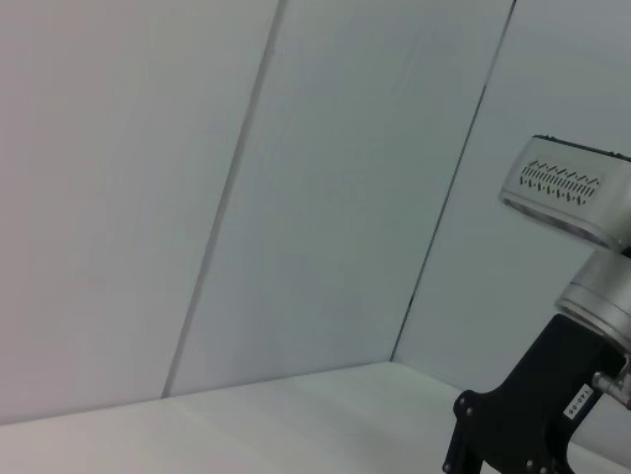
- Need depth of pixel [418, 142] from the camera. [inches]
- 31.6 in
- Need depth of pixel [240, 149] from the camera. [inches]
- 22.8 in
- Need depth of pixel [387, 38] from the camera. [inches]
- 27.2 in
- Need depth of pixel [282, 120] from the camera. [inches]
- 24.0 in
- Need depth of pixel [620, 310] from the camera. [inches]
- 15.3 in
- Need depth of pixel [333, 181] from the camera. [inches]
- 27.4 in
